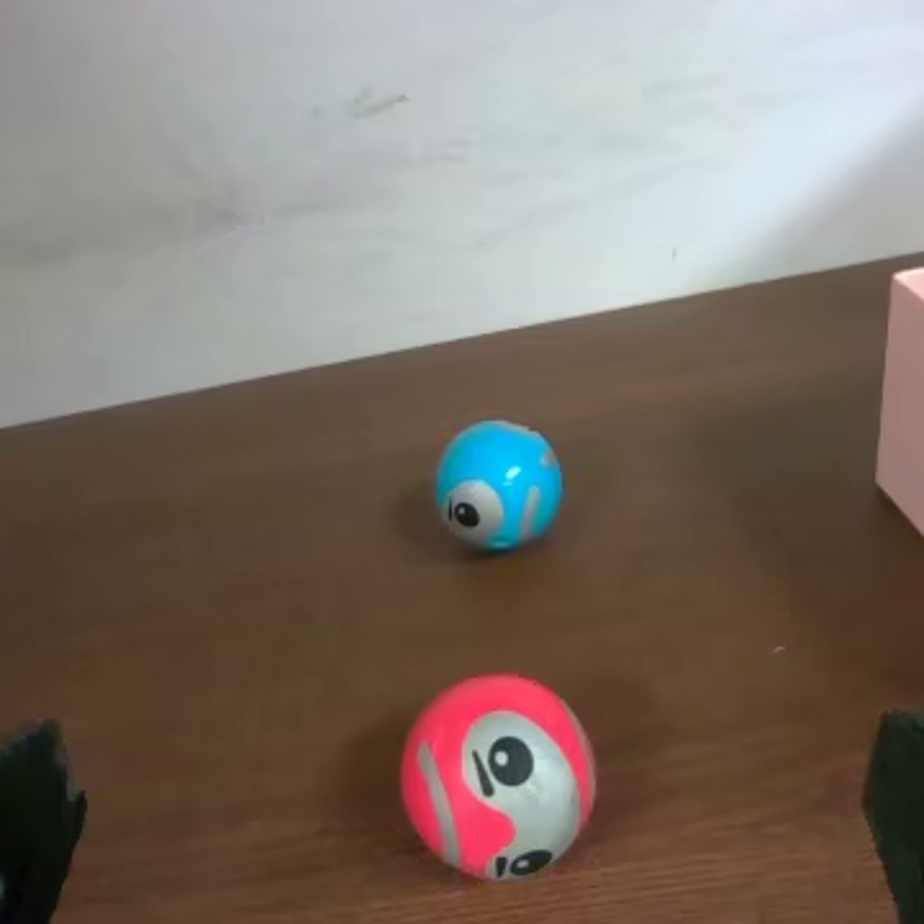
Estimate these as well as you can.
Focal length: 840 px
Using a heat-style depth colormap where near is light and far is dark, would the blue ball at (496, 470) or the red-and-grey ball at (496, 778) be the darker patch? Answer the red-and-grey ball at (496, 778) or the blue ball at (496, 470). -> the blue ball
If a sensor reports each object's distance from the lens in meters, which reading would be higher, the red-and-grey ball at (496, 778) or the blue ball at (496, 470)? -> the blue ball
